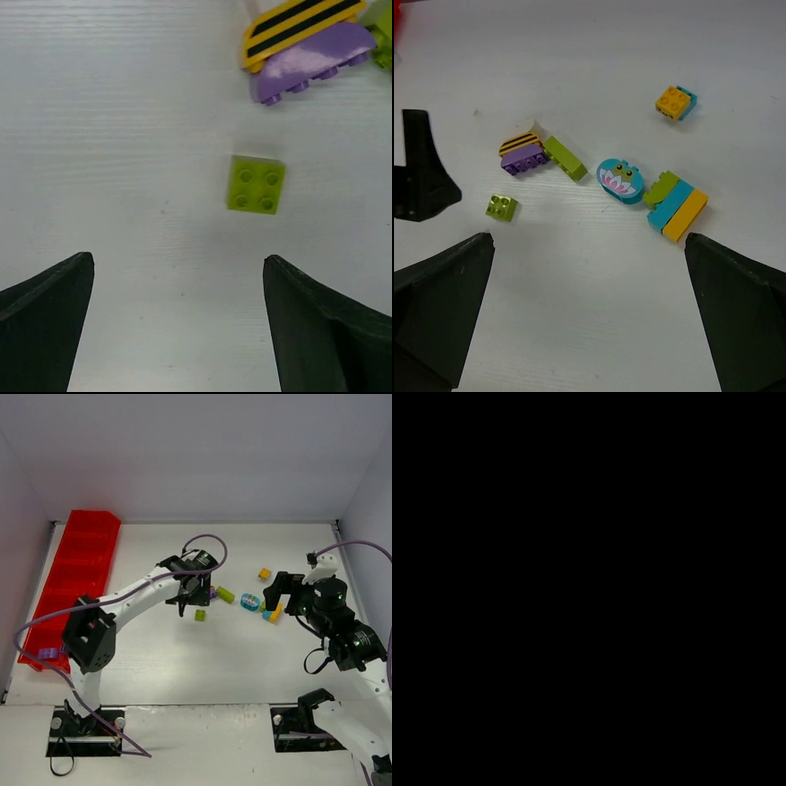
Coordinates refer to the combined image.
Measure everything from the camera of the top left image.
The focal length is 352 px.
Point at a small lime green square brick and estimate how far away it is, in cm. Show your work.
Location: (255, 183)
Edges: (252, 212), (259, 158)
Size in pixels = √((259 − 252)² + (212 − 158)²) = 54 px
Real size ≈ 3.3 cm
Depth = focal length × real size / size in pixels = 352 × 3.3 / 54 = 21.5 cm
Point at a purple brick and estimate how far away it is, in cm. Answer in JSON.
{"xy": [313, 61], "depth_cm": 17.6}
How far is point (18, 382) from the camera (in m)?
0.086
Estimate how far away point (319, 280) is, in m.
0.259
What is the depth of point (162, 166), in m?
0.230
